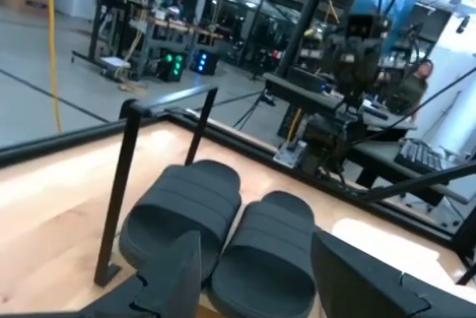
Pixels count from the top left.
the strap near <272, 232> horizontal side vs hand:
right
finger-to-black slide near <189, 202> gap (inches):
8.3
the strap near <272, 232> camera distance (inches):
12.1
